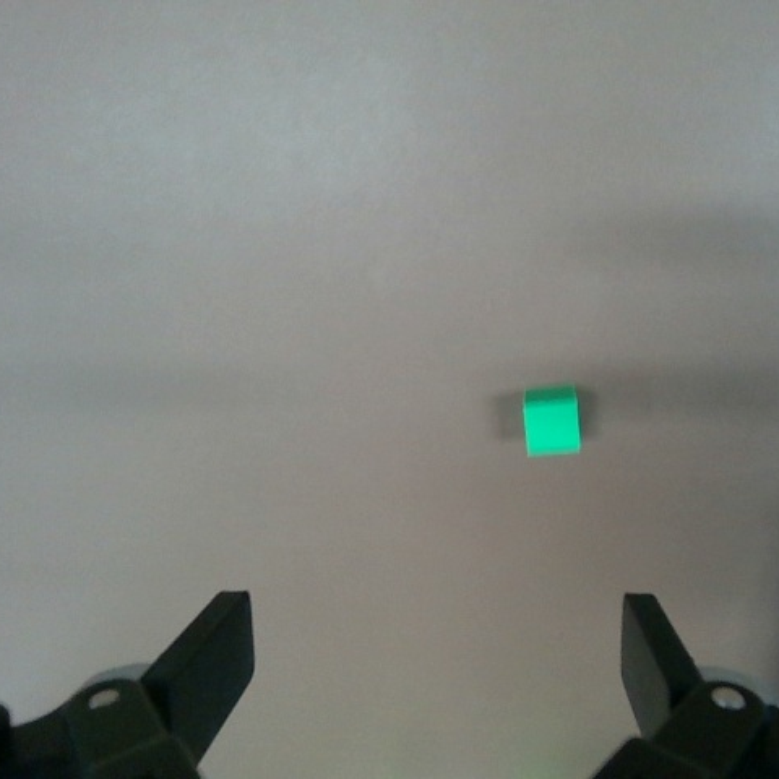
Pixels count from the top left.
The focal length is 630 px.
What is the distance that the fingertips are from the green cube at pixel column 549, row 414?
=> 26.4 cm
